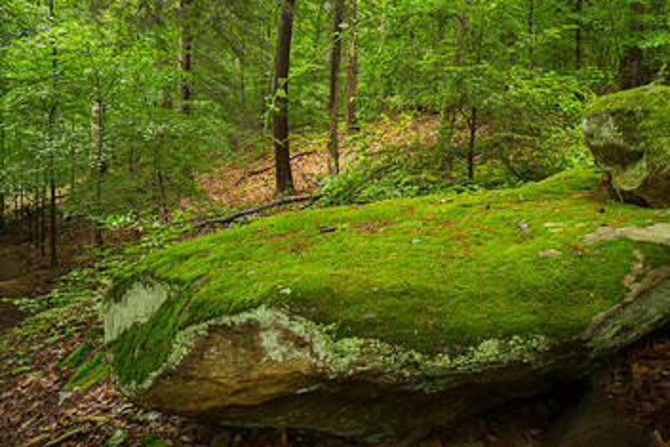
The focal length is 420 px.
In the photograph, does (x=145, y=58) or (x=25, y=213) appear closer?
(x=145, y=58)

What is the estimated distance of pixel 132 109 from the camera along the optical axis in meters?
9.58

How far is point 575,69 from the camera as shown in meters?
8.91

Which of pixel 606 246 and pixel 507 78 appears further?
pixel 507 78

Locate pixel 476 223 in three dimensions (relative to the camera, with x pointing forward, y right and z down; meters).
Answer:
(3.21, 1.16, -0.01)

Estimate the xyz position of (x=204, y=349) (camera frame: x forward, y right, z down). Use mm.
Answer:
(2728, -723, 719)

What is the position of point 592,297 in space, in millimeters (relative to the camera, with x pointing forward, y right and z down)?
(2225, 1495, 421)

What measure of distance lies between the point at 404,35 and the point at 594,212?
3414mm

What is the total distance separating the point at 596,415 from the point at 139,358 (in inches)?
119

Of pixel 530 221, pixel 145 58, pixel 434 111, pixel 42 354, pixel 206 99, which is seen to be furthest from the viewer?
pixel 206 99

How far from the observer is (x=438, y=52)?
459 cm

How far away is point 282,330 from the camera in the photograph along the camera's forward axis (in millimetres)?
2526

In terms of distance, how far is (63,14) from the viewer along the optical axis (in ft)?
32.1

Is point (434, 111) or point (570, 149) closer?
point (570, 149)

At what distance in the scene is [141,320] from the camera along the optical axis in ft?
10.9

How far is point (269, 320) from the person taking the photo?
256 centimetres

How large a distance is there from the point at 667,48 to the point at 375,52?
8.44m

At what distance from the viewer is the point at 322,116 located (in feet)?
54.0

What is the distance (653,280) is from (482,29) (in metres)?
3.53

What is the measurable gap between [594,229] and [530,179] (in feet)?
8.68

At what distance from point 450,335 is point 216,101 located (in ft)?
38.8

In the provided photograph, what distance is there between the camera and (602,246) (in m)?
2.43

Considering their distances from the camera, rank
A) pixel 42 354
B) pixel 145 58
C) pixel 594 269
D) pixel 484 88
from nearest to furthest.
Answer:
pixel 594 269
pixel 484 88
pixel 42 354
pixel 145 58
